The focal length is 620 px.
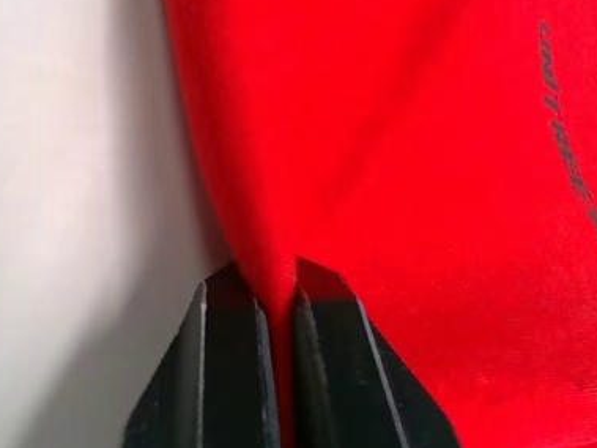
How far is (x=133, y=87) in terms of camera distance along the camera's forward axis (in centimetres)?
10.8

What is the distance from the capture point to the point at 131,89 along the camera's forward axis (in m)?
0.11

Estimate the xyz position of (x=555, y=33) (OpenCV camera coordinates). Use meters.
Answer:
(0.072, -0.054, 0.183)

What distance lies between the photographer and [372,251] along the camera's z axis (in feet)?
0.36

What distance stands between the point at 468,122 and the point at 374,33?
0.094ft

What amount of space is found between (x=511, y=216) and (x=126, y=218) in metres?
0.08

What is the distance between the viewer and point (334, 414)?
64 millimetres

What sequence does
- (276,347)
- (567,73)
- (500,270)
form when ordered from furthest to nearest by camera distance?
(567,73), (500,270), (276,347)

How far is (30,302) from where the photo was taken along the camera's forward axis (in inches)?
3.27

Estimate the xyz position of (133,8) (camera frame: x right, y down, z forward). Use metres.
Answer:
(-0.032, -0.041, 0.116)

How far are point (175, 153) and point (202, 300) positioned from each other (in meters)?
0.04

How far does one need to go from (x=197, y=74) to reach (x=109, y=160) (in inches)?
0.79

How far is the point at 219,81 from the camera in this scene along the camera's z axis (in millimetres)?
95

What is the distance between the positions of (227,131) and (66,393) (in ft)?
0.14

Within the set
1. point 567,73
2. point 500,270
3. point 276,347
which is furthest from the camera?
point 567,73

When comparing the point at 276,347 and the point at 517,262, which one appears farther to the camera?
the point at 517,262

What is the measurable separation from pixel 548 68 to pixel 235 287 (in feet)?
0.43

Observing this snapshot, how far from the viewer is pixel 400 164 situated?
124mm

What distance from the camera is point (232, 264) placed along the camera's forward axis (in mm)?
85

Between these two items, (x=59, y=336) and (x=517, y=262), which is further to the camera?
(x=517, y=262)

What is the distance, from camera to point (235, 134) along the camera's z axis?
9.1cm

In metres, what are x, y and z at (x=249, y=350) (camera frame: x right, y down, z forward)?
(-0.005, 0.014, 0.069)
